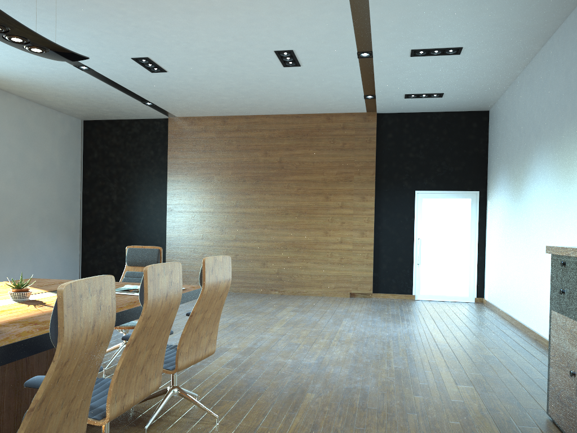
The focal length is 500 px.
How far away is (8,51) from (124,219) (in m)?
4.70

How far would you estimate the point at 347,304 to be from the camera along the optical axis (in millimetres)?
9127

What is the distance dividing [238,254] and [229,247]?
10.3 inches

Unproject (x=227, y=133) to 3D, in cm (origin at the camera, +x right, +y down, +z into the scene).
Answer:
(-129, -224, 1051)

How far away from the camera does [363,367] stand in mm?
4811

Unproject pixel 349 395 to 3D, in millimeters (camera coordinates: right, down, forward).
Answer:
(488, 1243, 3981)

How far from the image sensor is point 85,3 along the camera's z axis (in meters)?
5.38

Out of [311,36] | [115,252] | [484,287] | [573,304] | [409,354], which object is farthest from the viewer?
[115,252]

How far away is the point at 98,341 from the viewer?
1.77 m

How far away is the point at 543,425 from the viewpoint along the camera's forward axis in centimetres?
344

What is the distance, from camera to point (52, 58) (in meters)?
3.76

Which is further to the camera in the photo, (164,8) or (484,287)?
(484,287)

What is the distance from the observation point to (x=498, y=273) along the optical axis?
8.52 metres

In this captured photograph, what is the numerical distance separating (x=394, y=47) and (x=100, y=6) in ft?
11.7

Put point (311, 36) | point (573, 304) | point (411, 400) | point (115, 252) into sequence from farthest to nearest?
point (115, 252)
point (311, 36)
point (411, 400)
point (573, 304)

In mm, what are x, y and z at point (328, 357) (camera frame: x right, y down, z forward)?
(419, 1223, 5196)

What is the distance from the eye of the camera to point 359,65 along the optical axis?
23.6ft

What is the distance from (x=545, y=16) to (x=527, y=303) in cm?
358

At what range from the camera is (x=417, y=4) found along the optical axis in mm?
5257

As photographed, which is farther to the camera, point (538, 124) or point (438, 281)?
point (438, 281)

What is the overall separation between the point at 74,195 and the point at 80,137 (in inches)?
52.9

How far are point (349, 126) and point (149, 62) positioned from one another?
4.27 metres

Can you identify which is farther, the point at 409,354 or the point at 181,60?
the point at 181,60
